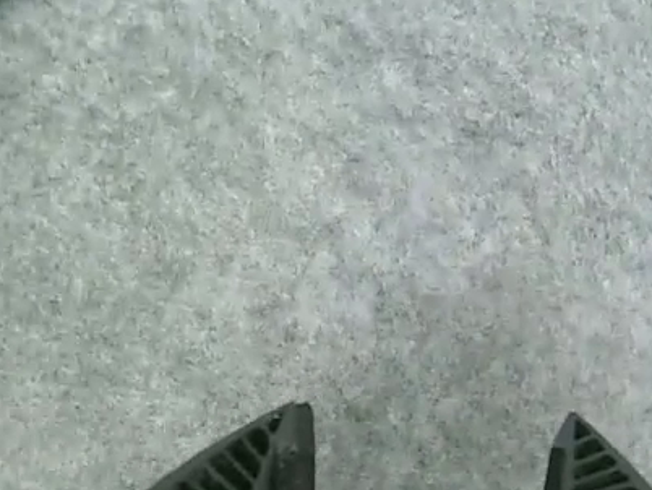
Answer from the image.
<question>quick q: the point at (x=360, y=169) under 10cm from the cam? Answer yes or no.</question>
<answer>No.</answer>
